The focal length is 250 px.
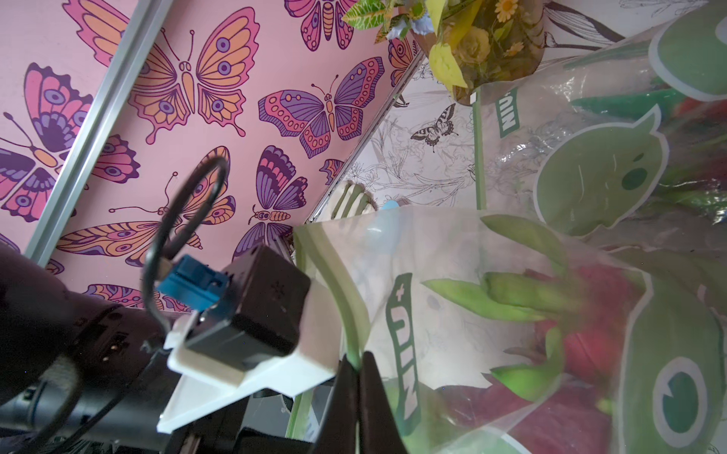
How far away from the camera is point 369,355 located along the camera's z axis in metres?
0.091

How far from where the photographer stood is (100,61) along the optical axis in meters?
0.371

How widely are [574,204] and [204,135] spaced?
22.27 inches

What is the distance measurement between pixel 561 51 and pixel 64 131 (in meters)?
0.746

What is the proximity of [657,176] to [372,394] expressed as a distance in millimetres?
284

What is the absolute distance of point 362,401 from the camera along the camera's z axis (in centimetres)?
7.2

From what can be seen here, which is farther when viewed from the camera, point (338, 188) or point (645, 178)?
point (338, 188)

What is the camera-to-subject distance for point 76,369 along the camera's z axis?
0.383 feet

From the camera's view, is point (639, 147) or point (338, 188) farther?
point (338, 188)

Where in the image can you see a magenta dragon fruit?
(590, 345)

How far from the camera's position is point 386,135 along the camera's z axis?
53.9 cm

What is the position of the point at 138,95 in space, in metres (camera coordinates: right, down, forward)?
(-0.350, -0.189, 0.408)

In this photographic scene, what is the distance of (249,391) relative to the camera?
0.306ft

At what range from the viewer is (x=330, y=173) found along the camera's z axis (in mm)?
667

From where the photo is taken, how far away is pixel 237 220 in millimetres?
604

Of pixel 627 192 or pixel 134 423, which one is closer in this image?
pixel 134 423

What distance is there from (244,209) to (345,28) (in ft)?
1.377

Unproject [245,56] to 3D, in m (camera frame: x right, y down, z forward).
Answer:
(-0.197, -0.275, 0.451)
